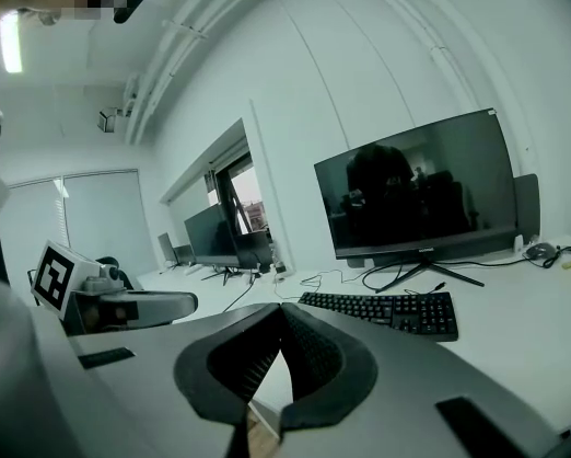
Operator: Tell me if point (299,217) is nearer to the camera than 90 in.
Robot: yep
Operator: Depth order question: does the keyboard at (389,312) come after point (251,208) going away from the camera?
Robot: nope
Operator: how far away is point (384,87) from the camera in this shot
Tell me briefly.
Robot: Around 20.9 in.
Operator: Work out how far point (279,283) is from the camera's viewpoint. Answer in a sentence.
Robot: I'd estimate 31.2 in.
Operator: which one closer to camera, point (270,231) or point (373,251)? Tell me briefly.
Robot: Should be point (373,251).
